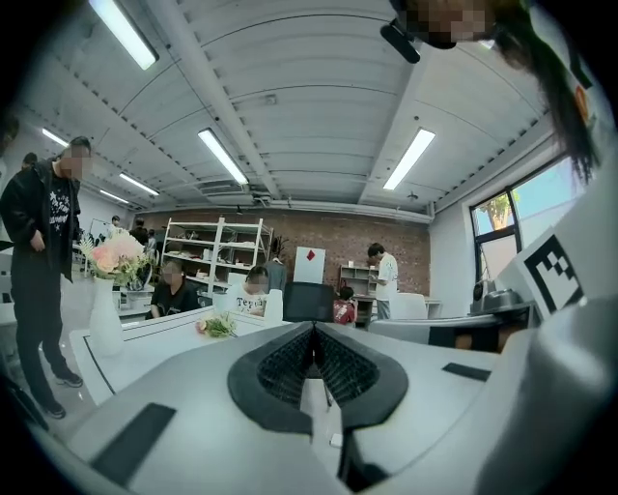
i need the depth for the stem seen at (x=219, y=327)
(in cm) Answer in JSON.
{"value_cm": 45.4}

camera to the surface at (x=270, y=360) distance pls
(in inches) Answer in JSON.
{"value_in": 3.1}

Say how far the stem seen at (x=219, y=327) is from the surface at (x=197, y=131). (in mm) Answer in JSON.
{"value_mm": 2681}

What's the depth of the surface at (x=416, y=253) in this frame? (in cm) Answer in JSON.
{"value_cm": 303.1}

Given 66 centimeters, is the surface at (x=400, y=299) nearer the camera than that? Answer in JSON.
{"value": false}

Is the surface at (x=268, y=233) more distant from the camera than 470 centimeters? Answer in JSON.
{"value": false}

